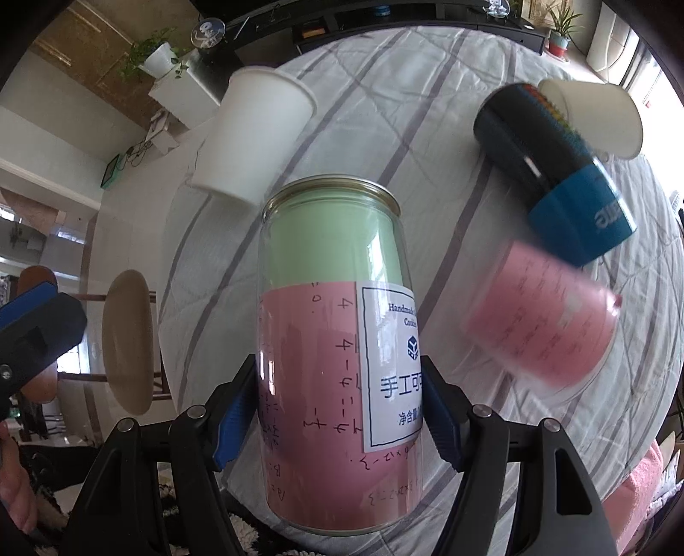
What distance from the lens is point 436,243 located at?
14.8 centimetres

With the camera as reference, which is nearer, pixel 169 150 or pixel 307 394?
pixel 307 394

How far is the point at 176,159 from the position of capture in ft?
4.225

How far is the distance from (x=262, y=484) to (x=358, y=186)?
20.1 centimetres

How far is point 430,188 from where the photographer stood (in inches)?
6.05

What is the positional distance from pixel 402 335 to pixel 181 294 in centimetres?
18.4

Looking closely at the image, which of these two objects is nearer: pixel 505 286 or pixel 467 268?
pixel 505 286

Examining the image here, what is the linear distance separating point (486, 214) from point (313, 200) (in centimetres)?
11.6

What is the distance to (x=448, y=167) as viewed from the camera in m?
0.153

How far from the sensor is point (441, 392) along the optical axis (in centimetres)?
8.4

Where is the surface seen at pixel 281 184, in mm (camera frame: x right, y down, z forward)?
(-41, -80, 179)

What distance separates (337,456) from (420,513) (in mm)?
122

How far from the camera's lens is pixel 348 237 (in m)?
0.089

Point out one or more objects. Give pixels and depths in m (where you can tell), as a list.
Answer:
- clear jar [338,342]
- pink cup [543,317]: 0.082 m
- small white cup [599,116]
- large white paper cup [252,133]: 0.135 m

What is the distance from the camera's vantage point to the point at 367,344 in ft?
0.262

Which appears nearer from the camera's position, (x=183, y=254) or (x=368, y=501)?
(x=368, y=501)

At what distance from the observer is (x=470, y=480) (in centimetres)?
4.7

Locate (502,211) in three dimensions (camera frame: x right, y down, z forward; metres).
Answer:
(0.106, -0.052, 0.140)
